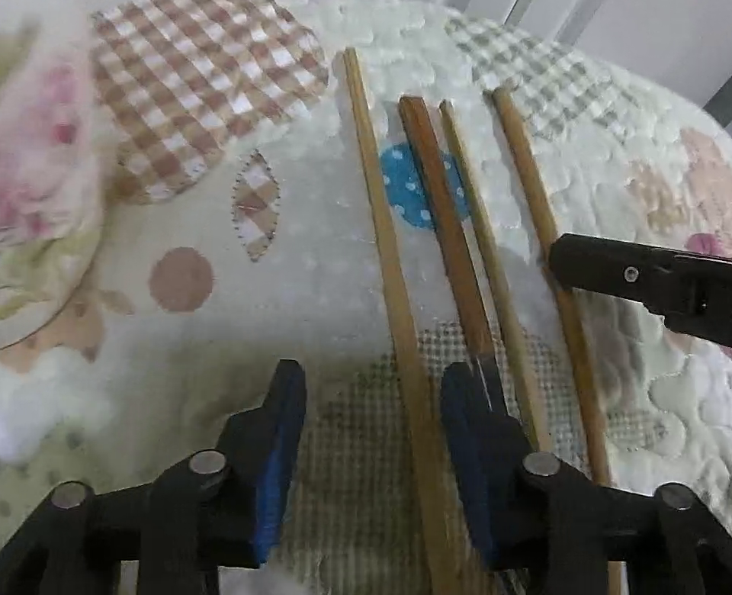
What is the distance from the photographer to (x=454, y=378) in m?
0.112

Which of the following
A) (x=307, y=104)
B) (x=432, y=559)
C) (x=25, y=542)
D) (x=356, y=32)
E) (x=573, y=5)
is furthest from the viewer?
(x=573, y=5)

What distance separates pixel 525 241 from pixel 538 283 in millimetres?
19

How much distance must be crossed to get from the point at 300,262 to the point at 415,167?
62 mm

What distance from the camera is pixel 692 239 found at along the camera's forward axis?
0.694 feet

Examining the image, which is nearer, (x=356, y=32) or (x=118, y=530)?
(x=118, y=530)

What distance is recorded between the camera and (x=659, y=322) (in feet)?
0.589

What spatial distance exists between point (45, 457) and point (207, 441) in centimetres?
5.0

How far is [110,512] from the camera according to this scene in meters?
0.065

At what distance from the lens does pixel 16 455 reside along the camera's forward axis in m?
0.102

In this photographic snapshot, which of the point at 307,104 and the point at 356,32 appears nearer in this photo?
the point at 307,104

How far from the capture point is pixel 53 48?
0.065 m

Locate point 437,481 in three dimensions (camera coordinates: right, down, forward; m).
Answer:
(0.021, 0.054, 0.130)

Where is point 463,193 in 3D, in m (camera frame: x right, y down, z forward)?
(0.038, -0.040, 0.175)

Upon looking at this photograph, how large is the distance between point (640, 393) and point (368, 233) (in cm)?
12.4

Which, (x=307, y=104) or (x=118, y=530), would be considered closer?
(x=118, y=530)

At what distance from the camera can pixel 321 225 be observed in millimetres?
158

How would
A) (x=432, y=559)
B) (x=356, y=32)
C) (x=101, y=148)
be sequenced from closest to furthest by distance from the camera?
1. (x=432, y=559)
2. (x=101, y=148)
3. (x=356, y=32)

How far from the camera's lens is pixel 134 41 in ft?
0.571

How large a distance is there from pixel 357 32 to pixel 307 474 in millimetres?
199

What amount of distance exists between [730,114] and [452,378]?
84.1 centimetres

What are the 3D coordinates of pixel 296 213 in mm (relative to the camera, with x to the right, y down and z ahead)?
(-24, -28, 157)

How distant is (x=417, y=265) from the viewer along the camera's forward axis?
0.523 ft
